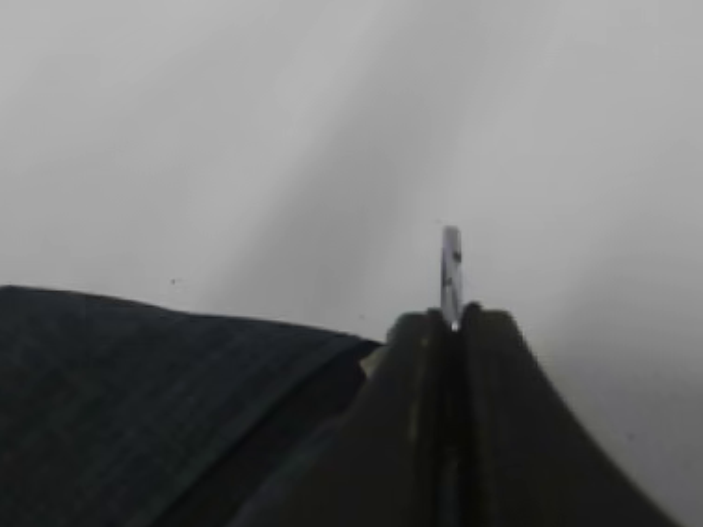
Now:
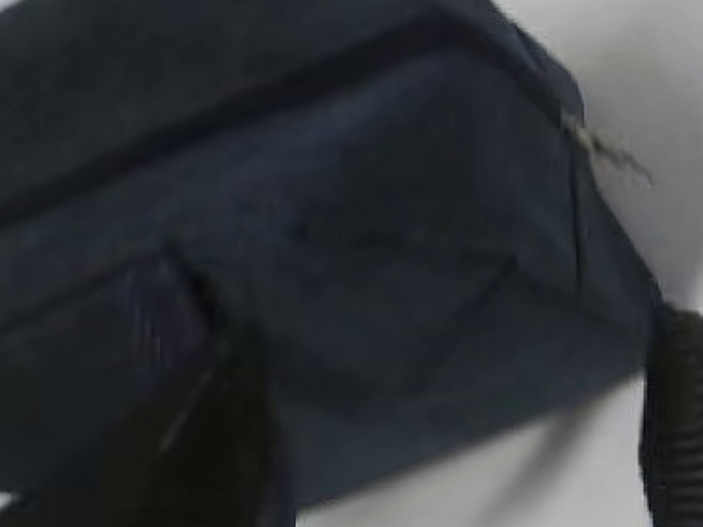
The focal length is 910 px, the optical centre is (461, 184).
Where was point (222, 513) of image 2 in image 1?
on the gripper
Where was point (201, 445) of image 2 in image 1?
on the gripper
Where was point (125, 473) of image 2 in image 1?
on the gripper
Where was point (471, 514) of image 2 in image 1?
out of view
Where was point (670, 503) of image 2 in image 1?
on the gripper
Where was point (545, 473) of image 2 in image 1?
out of view
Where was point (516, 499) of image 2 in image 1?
out of view
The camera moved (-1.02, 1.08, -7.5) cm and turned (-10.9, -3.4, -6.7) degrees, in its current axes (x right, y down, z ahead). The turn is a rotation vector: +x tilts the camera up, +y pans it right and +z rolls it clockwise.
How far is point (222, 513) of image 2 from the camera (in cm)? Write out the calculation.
Match in image 1: it moves with the camera, so can't triangulate
Estimated depth: about 9.9 cm
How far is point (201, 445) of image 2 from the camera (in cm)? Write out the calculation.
Match in image 1: it moves with the camera, so can't triangulate
Estimated depth: about 9.2 cm
